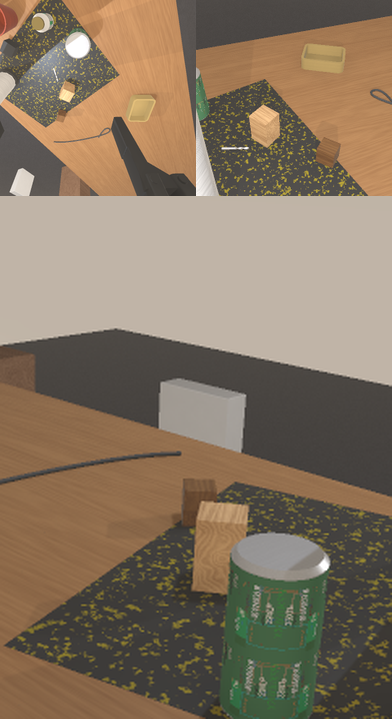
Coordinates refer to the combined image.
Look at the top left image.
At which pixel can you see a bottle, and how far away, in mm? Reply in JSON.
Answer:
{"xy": [42, 22], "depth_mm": 296}

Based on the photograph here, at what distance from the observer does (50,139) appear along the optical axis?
683 mm

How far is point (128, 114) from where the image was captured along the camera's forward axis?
615mm

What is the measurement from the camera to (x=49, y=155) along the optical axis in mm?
2200

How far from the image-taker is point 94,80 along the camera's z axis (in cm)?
52.4

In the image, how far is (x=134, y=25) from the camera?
1.445ft

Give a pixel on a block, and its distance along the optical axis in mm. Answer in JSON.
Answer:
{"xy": [67, 91], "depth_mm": 455}

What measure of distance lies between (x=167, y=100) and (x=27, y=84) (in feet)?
1.98

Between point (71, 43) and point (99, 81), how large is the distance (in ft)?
0.76

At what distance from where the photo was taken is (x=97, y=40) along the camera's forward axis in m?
0.44

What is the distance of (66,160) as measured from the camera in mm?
803

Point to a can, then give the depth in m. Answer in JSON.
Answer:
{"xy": [78, 43], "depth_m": 0.325}

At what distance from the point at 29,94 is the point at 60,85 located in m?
0.15

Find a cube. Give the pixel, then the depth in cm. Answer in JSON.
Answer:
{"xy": [9, 48], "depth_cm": 37.0}

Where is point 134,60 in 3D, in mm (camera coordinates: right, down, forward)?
(124, -137, 503)

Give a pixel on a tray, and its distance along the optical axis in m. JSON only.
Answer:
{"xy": [140, 107], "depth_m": 0.629}

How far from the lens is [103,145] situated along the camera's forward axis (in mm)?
754

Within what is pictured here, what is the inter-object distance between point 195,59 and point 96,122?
143.0 centimetres

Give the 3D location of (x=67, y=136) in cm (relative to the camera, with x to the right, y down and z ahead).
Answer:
(-17.0, 21.5, 68.6)

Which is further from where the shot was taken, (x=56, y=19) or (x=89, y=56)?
(x=89, y=56)
